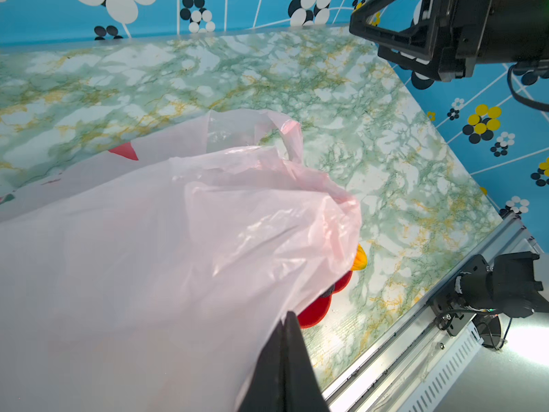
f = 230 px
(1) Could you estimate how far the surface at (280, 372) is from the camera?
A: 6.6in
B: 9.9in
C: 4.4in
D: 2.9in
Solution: D
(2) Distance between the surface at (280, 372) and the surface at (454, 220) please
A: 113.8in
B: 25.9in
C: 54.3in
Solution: B
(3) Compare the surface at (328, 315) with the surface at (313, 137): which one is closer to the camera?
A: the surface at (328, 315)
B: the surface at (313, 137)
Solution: A
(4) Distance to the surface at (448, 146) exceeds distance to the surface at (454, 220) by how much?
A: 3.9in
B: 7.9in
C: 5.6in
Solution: C
